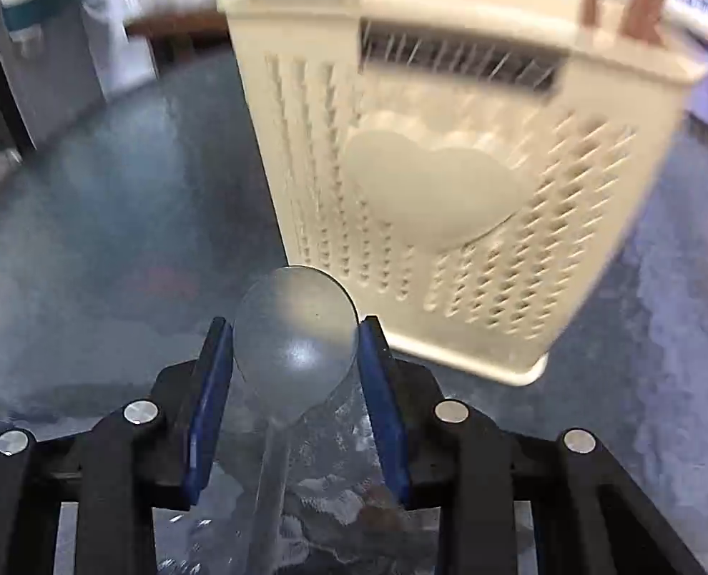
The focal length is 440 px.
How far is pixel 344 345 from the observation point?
122 mm

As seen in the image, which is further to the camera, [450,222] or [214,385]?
[450,222]

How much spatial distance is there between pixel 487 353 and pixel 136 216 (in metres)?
0.238

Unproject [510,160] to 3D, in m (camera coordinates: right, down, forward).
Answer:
(0.044, -0.033, 0.112)

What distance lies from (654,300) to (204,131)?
36.3cm

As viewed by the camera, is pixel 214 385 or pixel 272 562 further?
pixel 272 562

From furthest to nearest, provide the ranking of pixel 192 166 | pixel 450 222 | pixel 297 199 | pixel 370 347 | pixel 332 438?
pixel 192 166 → pixel 332 438 → pixel 297 199 → pixel 450 222 → pixel 370 347

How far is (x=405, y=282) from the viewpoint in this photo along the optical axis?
0.174m

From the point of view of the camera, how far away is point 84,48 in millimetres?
694

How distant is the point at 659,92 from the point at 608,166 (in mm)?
26

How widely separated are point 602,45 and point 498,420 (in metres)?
0.155

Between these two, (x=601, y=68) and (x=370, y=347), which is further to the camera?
(x=370, y=347)

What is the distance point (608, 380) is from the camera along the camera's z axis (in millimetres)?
193

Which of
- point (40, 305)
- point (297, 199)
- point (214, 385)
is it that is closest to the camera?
point (214, 385)

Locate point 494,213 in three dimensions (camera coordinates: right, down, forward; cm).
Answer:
(4.3, -2.1, 12.8)

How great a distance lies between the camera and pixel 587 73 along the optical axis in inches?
3.31

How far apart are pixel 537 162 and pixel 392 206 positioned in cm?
5.0

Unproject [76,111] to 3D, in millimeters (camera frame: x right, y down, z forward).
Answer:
(-585, -358, 743)

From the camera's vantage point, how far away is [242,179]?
298 mm

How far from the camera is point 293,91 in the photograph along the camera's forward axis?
121mm

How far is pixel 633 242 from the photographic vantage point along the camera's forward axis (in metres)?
0.252

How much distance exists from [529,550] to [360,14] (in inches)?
7.75

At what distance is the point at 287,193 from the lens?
0.160 m
